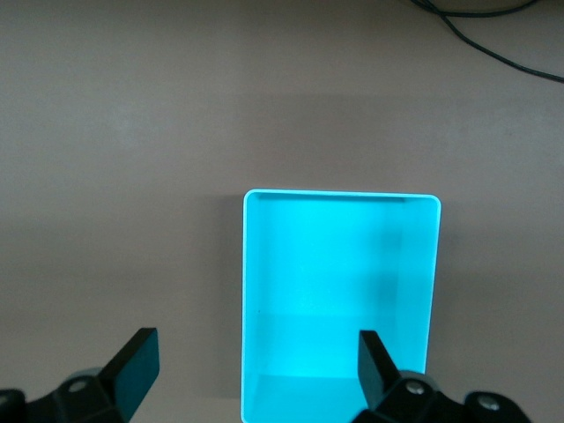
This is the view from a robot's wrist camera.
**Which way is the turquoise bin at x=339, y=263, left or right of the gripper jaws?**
right

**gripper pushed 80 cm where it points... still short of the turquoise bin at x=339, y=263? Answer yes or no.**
No.

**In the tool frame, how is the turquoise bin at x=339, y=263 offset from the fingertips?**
Right: 10.0 cm, down: 6.0 cm, forward: 35.6 cm.

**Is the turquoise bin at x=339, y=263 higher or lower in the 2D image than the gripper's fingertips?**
Higher.

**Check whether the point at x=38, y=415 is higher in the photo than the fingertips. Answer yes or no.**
No.

